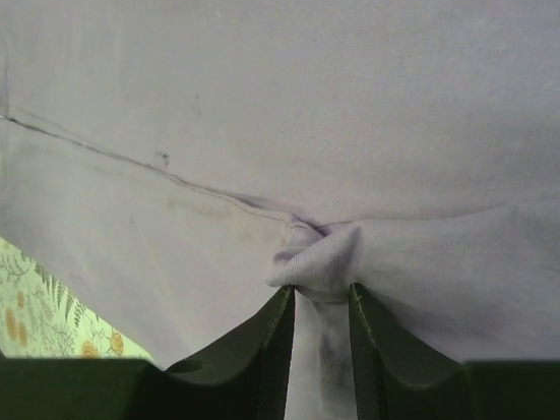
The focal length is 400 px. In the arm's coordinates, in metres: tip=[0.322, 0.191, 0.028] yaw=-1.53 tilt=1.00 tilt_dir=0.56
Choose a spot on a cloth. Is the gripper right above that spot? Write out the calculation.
Cloth: pixel (440, 151)
Where the gripper would land: (326, 291)
Error right in the image: about 0.041 m
Error up in the image: about 0.049 m
Image right, in the arm's axes = (cos(yaw), sin(yaw)) = (cos(-1.53), sin(-1.53)) = (0.041, -0.999)
Image up, in the arm's axes = (-sin(yaw), cos(yaw)) = (0.999, 0.041)
Move = error right * image right + error up * image up = 0.041 * (0.041, -0.999) + 0.049 * (0.999, 0.041) = (0.051, -0.039) m
Target = tip + move = (0.322, 0.191) + (0.051, -0.039) = (0.373, 0.152) m
Length of the move = sqrt(0.051^2 + (-0.039)^2) = 0.064 m
Lined up (within 0.02 m)? 0.064 >= 0.02, so no
